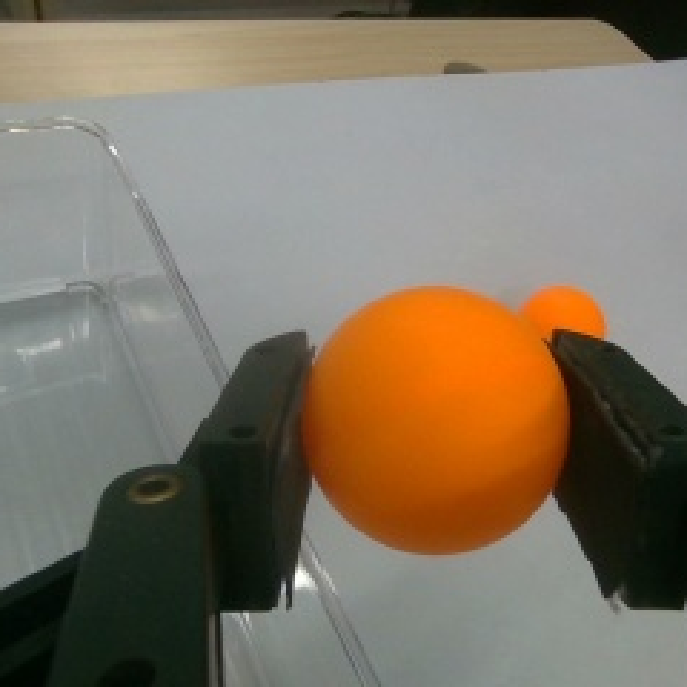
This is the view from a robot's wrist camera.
**With the gripper opened to 5 cm, will the orange ball at pixel (433, 410) fit between the fingers?**
yes

